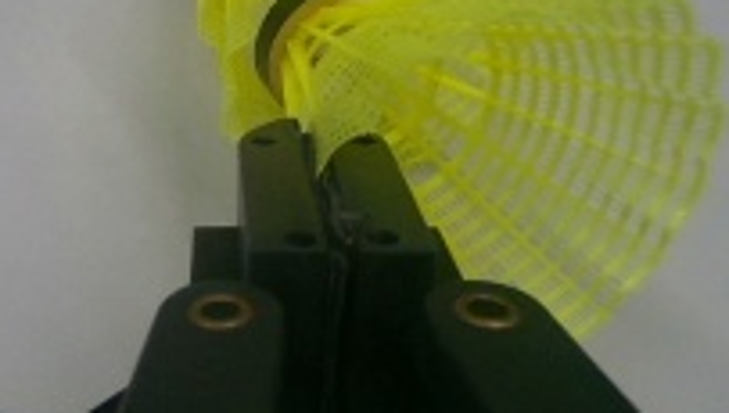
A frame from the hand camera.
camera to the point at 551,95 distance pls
Roughly 14.9 centimeters

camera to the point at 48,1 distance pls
Roughly 18.0 centimeters

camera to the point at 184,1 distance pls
Roughly 18.8 centimeters

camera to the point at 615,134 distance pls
Roughly 15.0 centimeters

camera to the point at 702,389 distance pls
Roughly 15.7 centimeters

